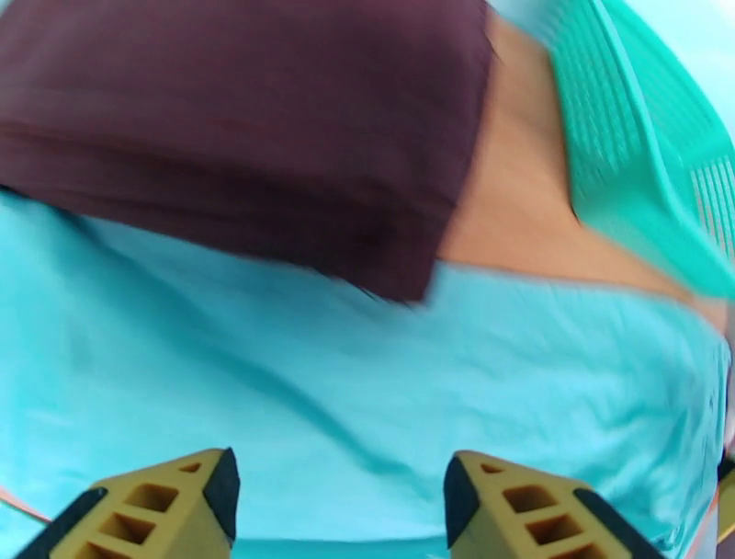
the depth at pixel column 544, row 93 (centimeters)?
26.8
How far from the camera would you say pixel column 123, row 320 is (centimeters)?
16.2
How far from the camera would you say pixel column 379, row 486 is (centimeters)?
17.8
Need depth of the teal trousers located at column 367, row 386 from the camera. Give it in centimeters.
18.6
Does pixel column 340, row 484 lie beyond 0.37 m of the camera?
no
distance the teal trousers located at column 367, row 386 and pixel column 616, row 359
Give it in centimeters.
20.4
